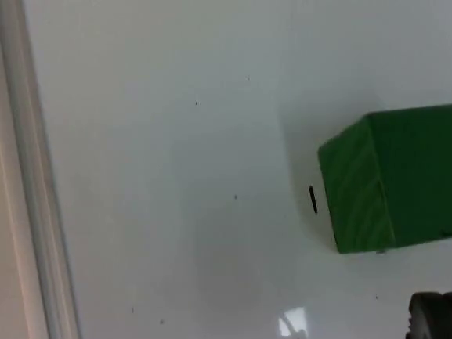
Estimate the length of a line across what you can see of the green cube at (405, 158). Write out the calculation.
Real size: about 5.0 cm
Edges: (396, 109), (423, 242)
Size in pixels = sqrt((423 - 396)^2 + (242 - 109)^2) = 136 px
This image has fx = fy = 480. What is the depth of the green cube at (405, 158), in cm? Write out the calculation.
Distance from the camera = focal length * real size / size in pixels = 480 * 5.0 / 136 = 17.6 cm
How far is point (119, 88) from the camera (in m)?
0.213
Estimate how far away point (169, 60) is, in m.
0.222
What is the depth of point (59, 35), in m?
0.211
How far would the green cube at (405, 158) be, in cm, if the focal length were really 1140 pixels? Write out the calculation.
Distance from the camera = focal length * real size / size in pixels = 1140 * 5.0 / 136 = 41.9 cm
